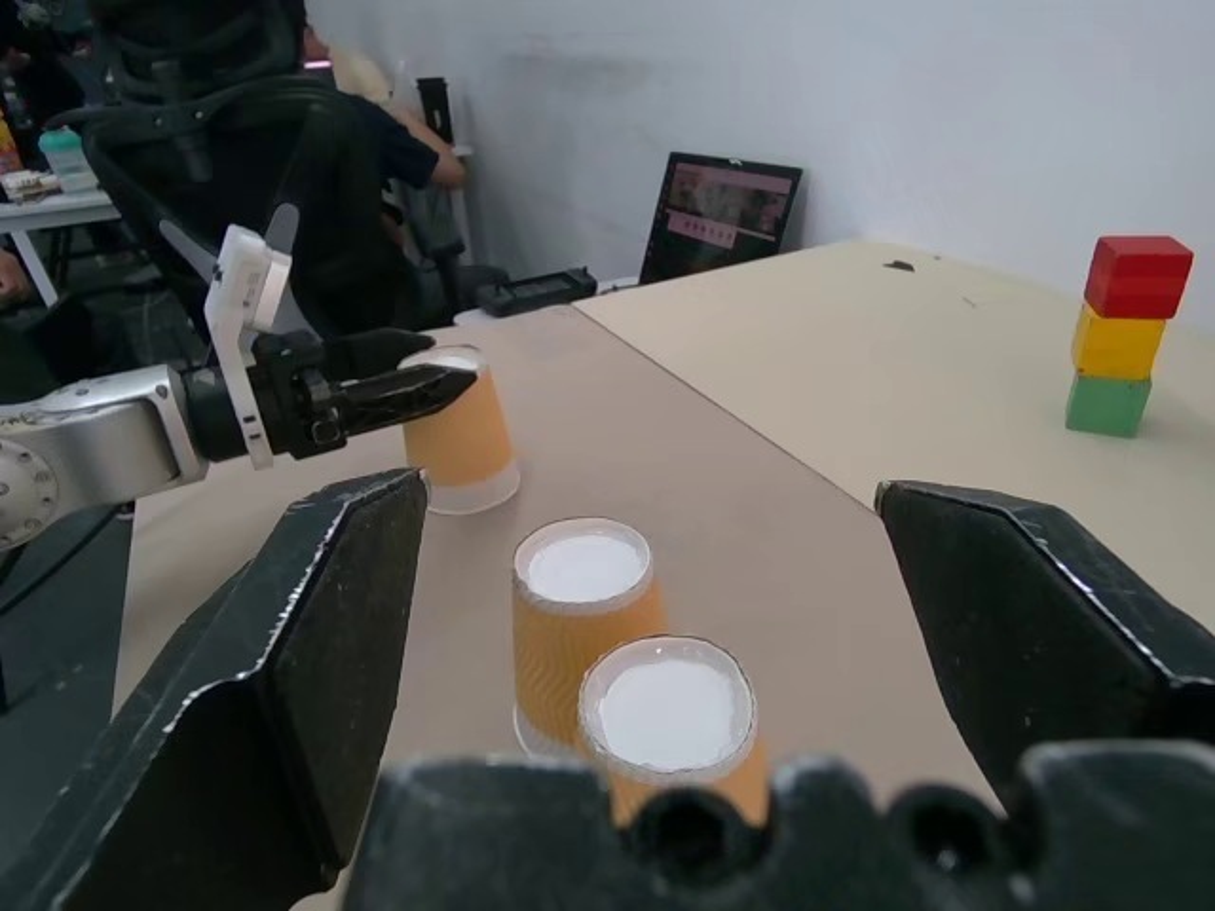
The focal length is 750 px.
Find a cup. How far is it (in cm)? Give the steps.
Location: (669, 720)
Edges: (579, 730), (756, 730)
Span in the image = 756 - 579 = 177 px
Physical span ≈ 4.8 cm
Depth = focal length × physical span / span in the image = 750 × 4.8 / 177 = 20.3 cm
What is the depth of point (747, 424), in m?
0.52
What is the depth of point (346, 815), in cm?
6.7
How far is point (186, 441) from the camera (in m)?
0.35
